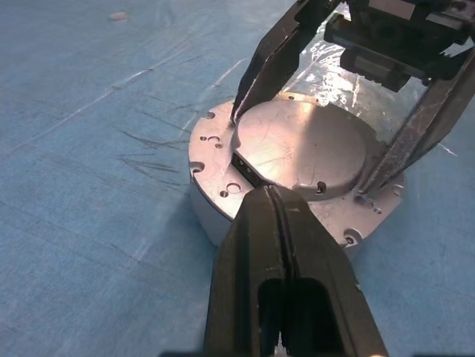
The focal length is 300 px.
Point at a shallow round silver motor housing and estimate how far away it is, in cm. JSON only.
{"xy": [300, 145], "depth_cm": 12.7}
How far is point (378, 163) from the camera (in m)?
0.114
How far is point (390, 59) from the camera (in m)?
0.135
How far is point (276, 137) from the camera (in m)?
0.128
